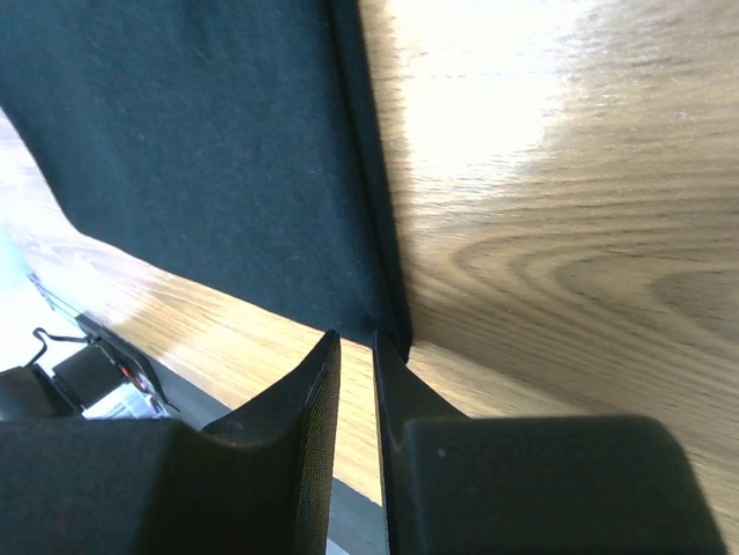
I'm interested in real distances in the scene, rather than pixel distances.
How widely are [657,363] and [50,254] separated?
522 mm

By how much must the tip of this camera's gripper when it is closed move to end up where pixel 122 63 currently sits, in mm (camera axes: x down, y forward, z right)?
(-98, 14, -85)

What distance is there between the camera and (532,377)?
0.13 meters

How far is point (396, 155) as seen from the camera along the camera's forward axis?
0.383 ft

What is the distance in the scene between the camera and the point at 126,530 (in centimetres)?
3.0

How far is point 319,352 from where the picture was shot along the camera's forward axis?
0.12 metres

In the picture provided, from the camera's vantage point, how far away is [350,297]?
0.496 ft

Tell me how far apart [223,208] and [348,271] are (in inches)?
2.43

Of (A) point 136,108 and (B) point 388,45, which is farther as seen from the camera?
(A) point 136,108

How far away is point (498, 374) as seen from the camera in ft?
0.45

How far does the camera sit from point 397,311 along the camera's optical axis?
0.15 m

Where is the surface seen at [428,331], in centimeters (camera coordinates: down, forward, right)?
(1.6, 14.8, 1.8)

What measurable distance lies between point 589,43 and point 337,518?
1.128ft

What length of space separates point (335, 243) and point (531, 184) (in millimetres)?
64

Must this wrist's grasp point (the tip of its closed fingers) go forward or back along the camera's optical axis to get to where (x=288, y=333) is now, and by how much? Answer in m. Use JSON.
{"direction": "forward", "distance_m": 0.061}

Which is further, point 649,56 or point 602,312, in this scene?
point 602,312

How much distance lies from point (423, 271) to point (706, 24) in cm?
8.3

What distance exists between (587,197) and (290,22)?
7.7cm

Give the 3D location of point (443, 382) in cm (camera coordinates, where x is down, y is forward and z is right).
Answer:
(3.5, 15.8, 2.5)

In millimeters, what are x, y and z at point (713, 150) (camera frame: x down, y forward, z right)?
(-21, 75, 56)

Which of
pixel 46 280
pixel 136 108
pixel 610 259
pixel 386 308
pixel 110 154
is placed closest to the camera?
pixel 610 259

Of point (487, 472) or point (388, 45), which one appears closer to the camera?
point (487, 472)

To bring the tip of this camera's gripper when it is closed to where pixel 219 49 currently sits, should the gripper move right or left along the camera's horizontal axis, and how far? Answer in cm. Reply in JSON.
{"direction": "left", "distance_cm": 3.7}

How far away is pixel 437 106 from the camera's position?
4.01 inches

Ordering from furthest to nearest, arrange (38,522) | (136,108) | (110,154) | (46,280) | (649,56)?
1. (46,280)
2. (110,154)
3. (136,108)
4. (649,56)
5. (38,522)

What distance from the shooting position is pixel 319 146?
0.12 metres

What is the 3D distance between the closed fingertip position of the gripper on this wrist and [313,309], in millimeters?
29
